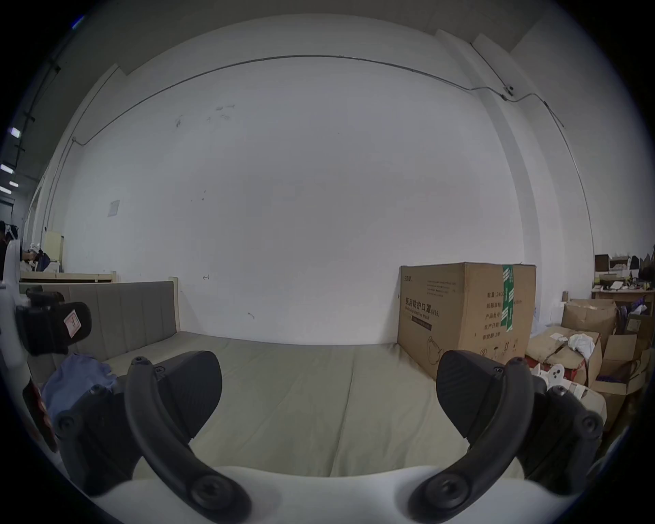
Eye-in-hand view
The distance from the camera to the spot at pixel <311, 181> comes out to 1187 mm.
Looking at the spot at pixel <273, 159> and the spot at pixel <496, 286>, the camera sits closer to the spot at pixel <496, 286>.
The depth offset of the spot at pixel <371, 249> relative to the spot at pixel <261, 395> is 622 mm.
The spot at pixel <496, 286> and the spot at pixel <411, 162> sit about 1052 mm from each other.
